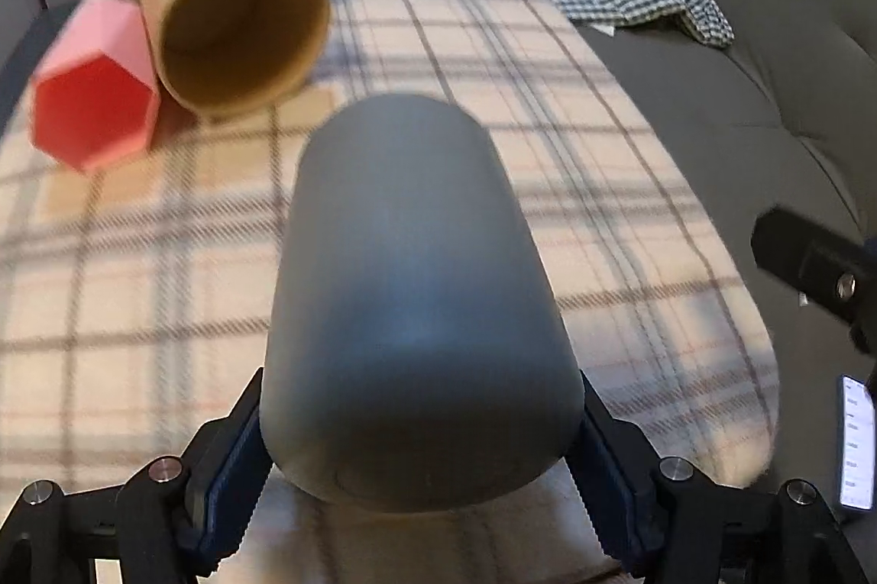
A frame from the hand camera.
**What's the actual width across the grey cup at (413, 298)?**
Just about 6.0 cm.

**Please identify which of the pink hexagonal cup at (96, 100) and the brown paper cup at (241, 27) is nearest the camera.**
The pink hexagonal cup is closer to the camera.

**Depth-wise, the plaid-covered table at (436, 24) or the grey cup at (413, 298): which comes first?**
the grey cup

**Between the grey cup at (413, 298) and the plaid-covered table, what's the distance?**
Somewhere around 26.1 cm.

